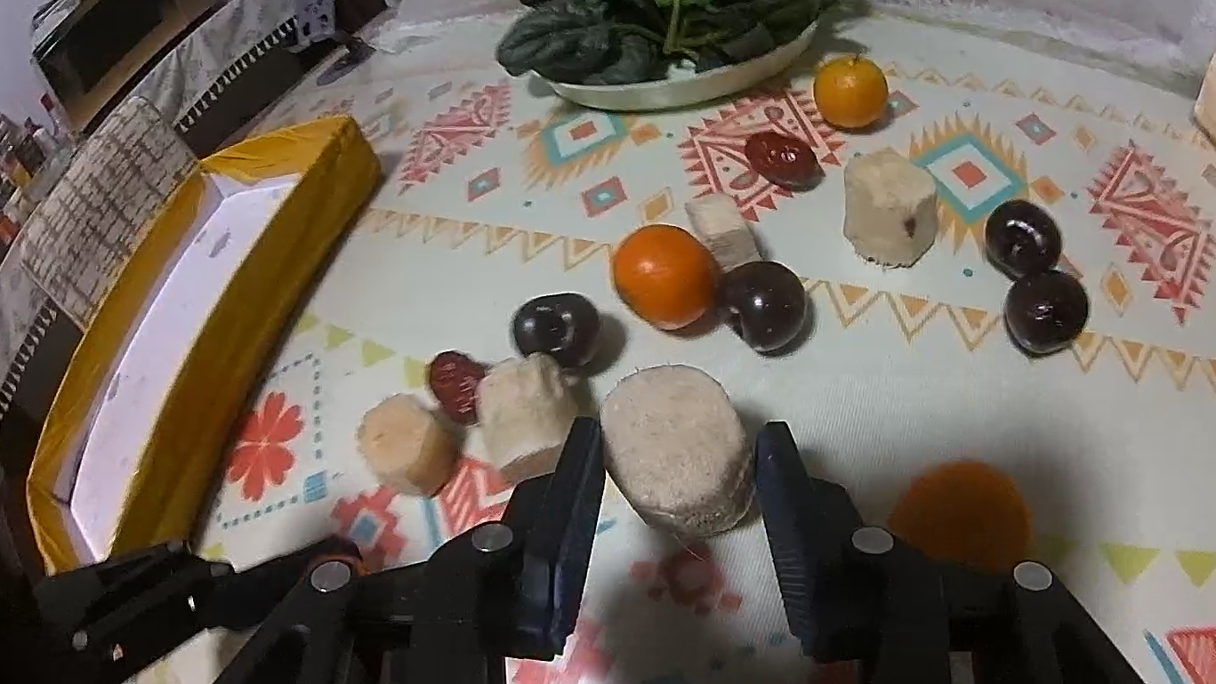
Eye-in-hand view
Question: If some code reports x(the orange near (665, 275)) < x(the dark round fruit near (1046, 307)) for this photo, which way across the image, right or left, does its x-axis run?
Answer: right

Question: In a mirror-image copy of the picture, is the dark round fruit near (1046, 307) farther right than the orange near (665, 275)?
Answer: no

